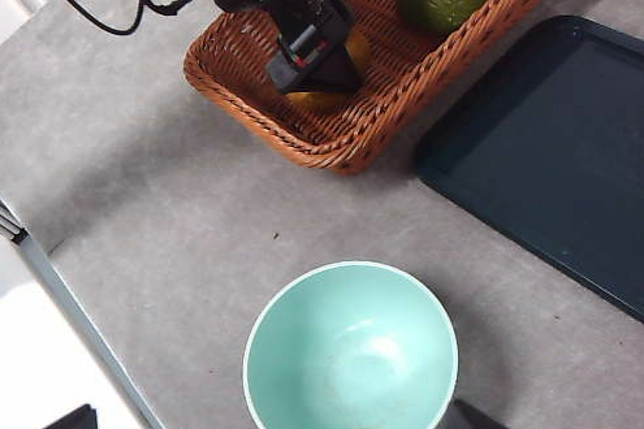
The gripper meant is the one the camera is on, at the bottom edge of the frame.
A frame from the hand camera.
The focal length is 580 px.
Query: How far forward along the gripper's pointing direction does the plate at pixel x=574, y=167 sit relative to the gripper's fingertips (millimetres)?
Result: Around 271 millimetres forward.
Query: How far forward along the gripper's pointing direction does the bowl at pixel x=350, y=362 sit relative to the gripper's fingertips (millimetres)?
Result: Around 226 millimetres forward.
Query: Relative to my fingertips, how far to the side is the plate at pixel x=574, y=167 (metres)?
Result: Roughly 0.192 metres right.
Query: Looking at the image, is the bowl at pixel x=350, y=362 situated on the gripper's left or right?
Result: Easy: right.
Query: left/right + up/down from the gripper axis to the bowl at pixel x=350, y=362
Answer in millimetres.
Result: Move 50 millimetres right and 112 millimetres down.
